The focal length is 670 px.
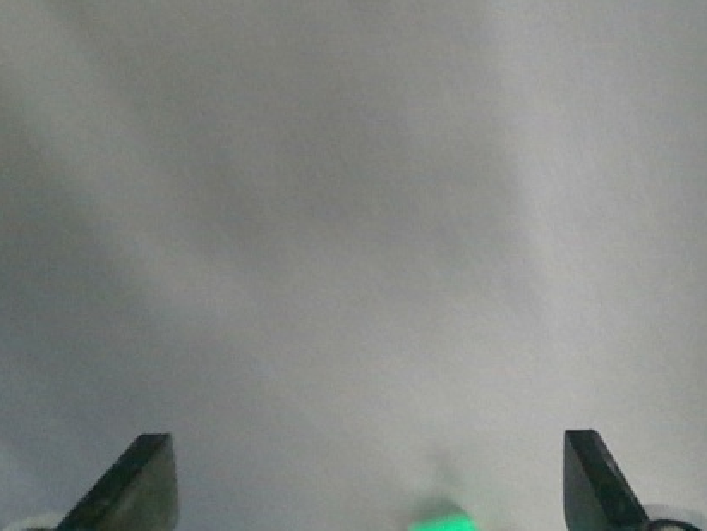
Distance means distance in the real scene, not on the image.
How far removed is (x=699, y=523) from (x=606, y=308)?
0.596 feet

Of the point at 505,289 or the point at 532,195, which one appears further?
the point at 505,289

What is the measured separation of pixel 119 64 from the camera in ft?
0.750

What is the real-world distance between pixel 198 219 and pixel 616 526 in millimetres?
196

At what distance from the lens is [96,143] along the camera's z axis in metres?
0.248

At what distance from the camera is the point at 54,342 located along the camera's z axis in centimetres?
31.1

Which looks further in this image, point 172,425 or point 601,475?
point 172,425

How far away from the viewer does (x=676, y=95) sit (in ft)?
0.729

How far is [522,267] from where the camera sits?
0.272 m

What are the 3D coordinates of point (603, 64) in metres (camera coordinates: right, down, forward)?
(0.085, -0.069, 0.217)

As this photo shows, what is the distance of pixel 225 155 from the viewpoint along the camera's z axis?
24.8 centimetres

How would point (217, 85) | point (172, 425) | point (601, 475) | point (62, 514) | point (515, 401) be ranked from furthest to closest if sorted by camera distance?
point (62, 514) > point (172, 425) > point (515, 401) > point (217, 85) > point (601, 475)

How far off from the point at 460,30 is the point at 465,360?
0.503 ft

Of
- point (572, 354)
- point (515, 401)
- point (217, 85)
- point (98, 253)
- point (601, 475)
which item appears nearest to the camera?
point (601, 475)

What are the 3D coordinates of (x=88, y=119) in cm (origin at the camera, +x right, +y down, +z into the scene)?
(-9.4, -5.2, 24.2)

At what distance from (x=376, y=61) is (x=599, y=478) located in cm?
15.2

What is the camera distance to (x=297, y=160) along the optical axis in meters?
0.247

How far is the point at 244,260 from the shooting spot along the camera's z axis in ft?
0.909

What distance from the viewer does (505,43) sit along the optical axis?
8.47 inches

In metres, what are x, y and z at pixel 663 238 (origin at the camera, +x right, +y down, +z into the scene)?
(0.126, -0.011, 0.259)

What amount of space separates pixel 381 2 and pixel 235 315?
149 millimetres

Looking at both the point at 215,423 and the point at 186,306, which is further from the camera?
the point at 215,423

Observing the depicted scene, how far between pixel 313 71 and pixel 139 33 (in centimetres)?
5.8
